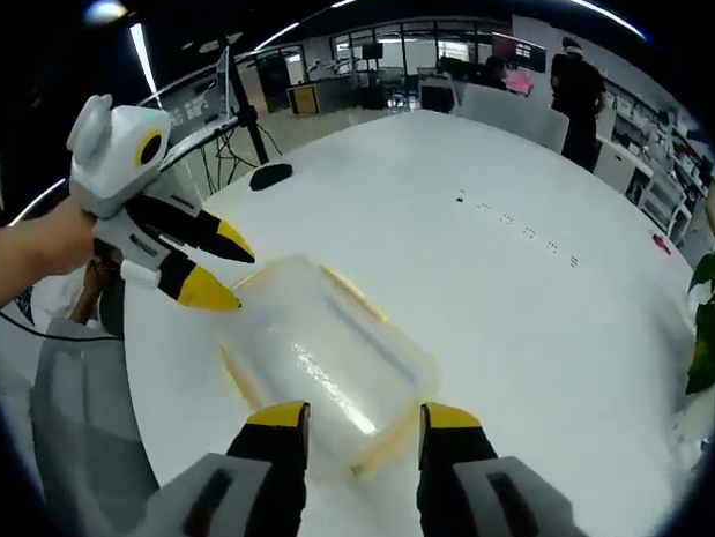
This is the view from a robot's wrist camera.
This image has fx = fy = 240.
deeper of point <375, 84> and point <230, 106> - point <375, 84>
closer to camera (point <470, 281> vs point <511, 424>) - point <511, 424>
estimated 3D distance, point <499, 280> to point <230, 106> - 75.8 cm
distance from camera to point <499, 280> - 25.6 cm
